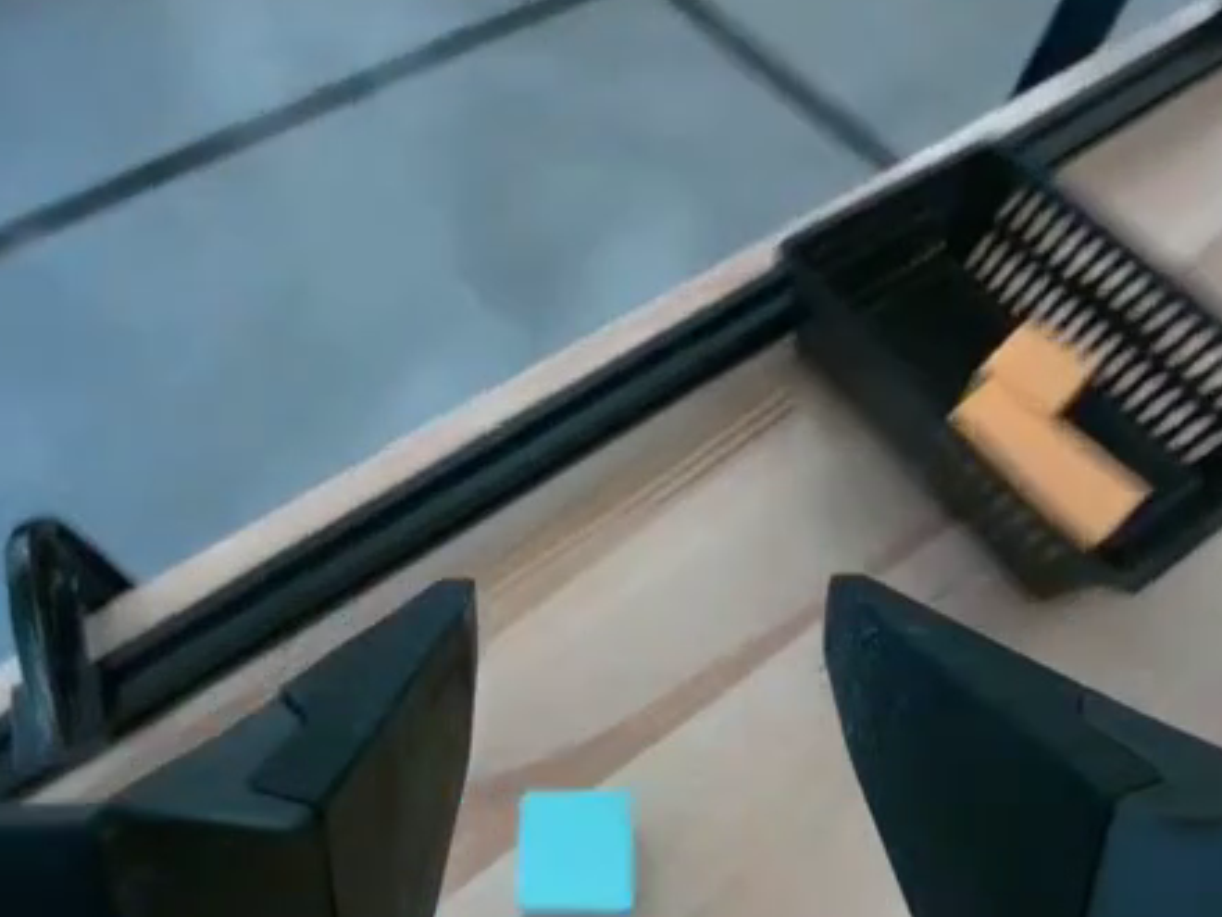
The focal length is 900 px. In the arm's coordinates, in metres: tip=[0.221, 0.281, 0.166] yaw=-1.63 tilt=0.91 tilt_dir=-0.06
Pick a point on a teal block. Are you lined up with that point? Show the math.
Teal block: at (576, 854)
Spot straight below the gripper: (621, 845)
Error right in the image ≈ -0.012 m
Error up in the image ≈ -0.002 m
Image right, in the arm's axes = (cos(yaw), sin(yaw)) = (cos(-1.63), sin(-1.63)) = (-0.059, -0.998)
Image up, in the arm's axes = (-sin(yaw), cos(yaw)) = (0.998, -0.059)
Move = error right × image right + error up × image up = -0.012 × (-0.059, -0.998) + (-0.002) × (0.998, -0.059) = (-0.001, 0.012) m
New position = tip + move = (0.221, 0.281) + (-0.001, 0.012) = (0.220, 0.293) m
Length of the move = √((-0.001)² + 0.012²) = 0.012 m
Lined up (within 0.02 m)? 0.012 < 0.02, so yes
